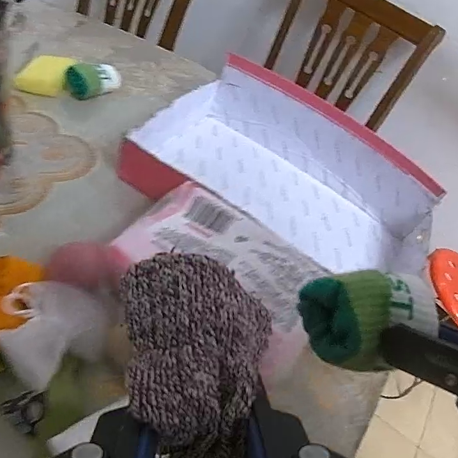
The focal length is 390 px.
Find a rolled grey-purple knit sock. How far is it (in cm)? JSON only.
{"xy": [195, 348], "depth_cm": 10.4}
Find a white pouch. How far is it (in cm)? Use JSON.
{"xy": [45, 329], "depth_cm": 21.9}
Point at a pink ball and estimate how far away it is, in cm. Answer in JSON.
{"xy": [83, 262], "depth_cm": 25.9}
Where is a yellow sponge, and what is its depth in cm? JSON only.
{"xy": [45, 75], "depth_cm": 39.4}
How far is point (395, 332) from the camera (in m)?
0.148
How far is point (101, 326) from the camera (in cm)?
24.3
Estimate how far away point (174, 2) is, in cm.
85.3
